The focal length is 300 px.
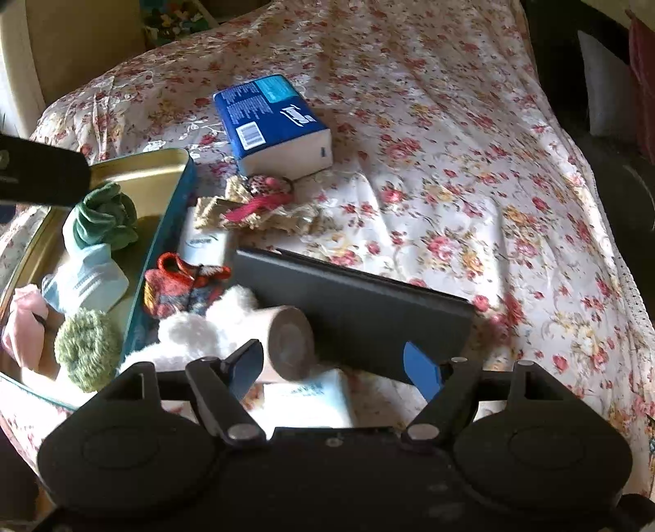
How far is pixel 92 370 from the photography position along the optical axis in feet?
0.49

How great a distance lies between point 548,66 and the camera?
628 millimetres

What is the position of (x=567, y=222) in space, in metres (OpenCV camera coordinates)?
(0.271, -0.055, 0.281)

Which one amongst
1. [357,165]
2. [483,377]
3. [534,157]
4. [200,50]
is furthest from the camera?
[200,50]

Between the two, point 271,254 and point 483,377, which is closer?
point 483,377

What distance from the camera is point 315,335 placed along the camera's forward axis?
199mm

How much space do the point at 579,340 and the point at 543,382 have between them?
0.625 ft

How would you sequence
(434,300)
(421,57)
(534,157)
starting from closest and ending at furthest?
1. (434,300)
2. (534,157)
3. (421,57)

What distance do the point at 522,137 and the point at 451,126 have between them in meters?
0.15

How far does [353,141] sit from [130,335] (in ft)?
1.01

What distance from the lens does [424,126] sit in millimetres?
378

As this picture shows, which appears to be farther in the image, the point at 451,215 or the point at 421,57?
the point at 421,57

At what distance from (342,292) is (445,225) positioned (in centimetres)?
14.3

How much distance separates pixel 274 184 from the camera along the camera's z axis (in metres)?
0.27

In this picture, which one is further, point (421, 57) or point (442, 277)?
point (421, 57)

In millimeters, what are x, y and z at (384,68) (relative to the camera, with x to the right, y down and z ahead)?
(95, -394, 502)

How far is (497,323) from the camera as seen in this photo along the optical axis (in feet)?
0.67

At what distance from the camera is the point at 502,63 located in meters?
0.52

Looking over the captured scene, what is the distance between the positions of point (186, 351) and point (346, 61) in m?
0.59

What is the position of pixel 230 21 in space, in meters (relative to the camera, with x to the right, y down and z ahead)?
(-0.274, -0.647, 0.564)

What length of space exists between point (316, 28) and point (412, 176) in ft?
1.69

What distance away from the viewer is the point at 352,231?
278mm

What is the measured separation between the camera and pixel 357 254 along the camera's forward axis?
0.867ft
